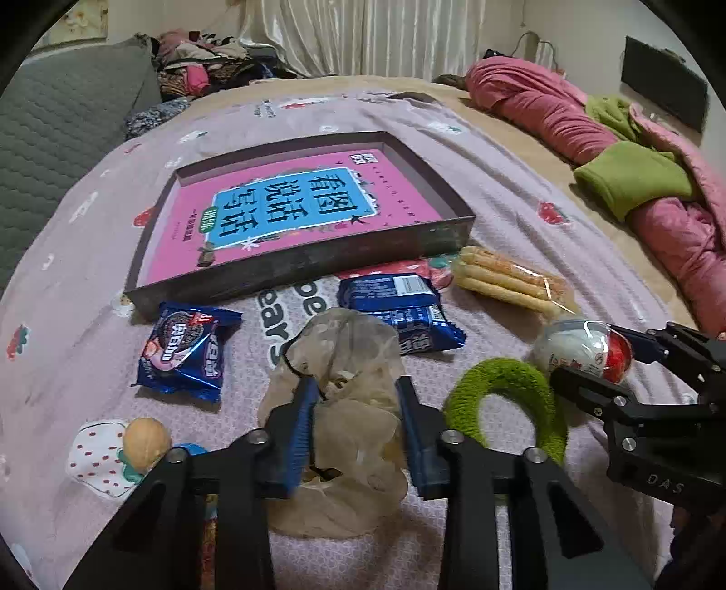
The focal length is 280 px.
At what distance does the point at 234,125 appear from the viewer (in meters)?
0.446

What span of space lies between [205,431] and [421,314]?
0.143m

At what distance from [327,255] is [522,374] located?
6.09 inches

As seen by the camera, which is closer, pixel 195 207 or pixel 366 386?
pixel 366 386

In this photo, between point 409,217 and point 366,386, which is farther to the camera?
point 409,217

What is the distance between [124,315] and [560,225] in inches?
18.37

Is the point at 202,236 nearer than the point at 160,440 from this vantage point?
No

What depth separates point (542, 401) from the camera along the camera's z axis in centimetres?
12.8

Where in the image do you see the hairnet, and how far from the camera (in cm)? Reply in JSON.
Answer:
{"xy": [338, 386], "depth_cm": 11.2}

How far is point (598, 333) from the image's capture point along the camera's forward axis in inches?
4.68

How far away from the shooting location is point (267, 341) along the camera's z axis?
0.579 ft

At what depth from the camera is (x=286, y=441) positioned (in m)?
0.076

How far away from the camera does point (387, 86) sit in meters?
0.859

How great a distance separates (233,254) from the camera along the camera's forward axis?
0.225m

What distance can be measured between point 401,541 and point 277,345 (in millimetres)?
136

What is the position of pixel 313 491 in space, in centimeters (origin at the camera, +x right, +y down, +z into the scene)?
(-1.7, 6.8, 8.9)

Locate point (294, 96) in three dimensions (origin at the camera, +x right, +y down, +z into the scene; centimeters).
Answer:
(-18.7, -63.2, 63.3)

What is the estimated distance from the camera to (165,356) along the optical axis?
13.8 cm
